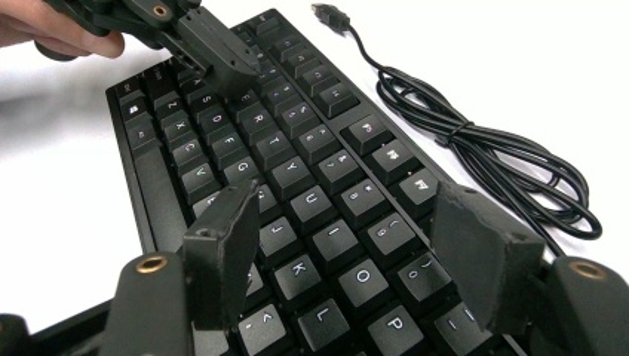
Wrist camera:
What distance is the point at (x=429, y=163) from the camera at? Around 138 mm.
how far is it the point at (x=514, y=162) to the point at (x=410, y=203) Around 64 mm.
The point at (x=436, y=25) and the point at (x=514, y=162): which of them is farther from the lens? The point at (x=436, y=25).
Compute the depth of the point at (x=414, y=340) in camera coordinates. Around 102 mm.
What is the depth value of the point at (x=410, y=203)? Around 128 mm.
